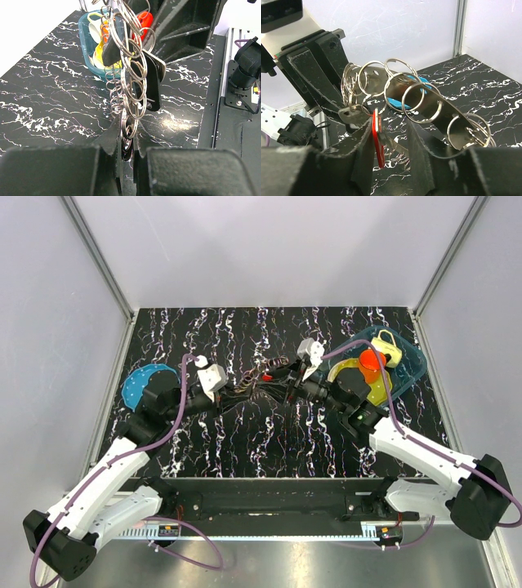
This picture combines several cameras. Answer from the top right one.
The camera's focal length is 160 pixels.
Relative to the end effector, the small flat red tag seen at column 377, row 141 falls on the left.
